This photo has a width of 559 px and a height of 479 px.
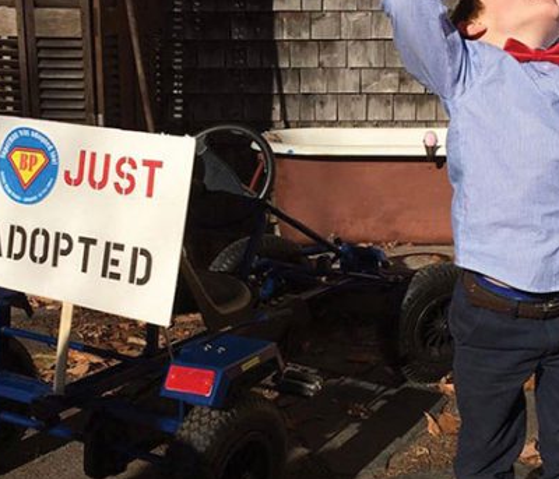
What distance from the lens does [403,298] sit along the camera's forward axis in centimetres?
532

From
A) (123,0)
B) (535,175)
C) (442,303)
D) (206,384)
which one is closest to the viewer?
(535,175)

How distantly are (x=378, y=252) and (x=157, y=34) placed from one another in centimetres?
323

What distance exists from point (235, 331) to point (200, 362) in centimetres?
91

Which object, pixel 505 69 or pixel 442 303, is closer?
pixel 505 69

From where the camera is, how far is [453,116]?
299 cm

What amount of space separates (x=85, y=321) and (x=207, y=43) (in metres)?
3.03

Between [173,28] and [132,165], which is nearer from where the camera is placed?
[132,165]

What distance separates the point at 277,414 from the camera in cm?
364

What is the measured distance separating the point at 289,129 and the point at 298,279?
304 cm

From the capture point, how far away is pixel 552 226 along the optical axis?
286 cm

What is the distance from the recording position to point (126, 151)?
3.51m

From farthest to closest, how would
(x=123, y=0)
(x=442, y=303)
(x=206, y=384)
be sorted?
(x=123, y=0), (x=442, y=303), (x=206, y=384)

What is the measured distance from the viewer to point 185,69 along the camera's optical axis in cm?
843

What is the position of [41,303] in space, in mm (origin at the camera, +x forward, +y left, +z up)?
(6644, 1509, -408)

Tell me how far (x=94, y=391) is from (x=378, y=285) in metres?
2.17

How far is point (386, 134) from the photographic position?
8252 millimetres

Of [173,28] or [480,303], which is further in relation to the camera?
[173,28]

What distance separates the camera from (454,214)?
306cm

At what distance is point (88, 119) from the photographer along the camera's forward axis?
6698 mm

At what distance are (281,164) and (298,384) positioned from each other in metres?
3.66

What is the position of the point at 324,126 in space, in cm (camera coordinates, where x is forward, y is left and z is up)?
(846, -37, 91)

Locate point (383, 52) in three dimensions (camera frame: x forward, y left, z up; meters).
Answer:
(8.29, -0.82, 1.48)
